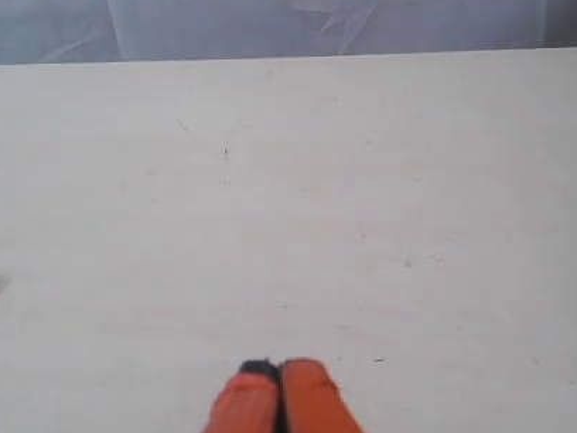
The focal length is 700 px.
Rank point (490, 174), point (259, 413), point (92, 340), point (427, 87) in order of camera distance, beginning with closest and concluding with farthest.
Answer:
point (259, 413)
point (92, 340)
point (490, 174)
point (427, 87)

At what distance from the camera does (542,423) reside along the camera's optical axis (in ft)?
1.029

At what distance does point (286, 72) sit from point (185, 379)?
367 millimetres

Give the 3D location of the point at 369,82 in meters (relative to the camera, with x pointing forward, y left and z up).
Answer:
(0.614, -0.071, 0.117)

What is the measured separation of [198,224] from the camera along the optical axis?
453 millimetres

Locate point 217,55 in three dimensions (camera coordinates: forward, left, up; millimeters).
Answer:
(791, 81, 181)

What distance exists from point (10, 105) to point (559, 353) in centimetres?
48.9

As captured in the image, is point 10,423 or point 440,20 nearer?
point 10,423

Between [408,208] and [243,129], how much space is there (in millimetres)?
165

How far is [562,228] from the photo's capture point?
42.9cm

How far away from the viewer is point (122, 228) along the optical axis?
0.453m

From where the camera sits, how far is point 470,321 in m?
0.368

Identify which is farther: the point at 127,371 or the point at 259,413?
the point at 127,371

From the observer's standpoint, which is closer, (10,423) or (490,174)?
(10,423)

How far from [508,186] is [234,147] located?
20.1 cm

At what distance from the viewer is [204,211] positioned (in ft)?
1.524

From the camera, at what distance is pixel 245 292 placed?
395 millimetres

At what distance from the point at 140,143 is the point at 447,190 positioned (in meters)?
0.238

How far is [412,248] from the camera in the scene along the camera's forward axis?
42.1cm

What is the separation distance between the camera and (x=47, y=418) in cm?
33.0

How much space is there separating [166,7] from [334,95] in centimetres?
26.9

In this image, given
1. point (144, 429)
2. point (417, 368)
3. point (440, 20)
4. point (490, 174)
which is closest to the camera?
point (144, 429)

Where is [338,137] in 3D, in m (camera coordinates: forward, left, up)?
(0.537, -0.039, 0.060)
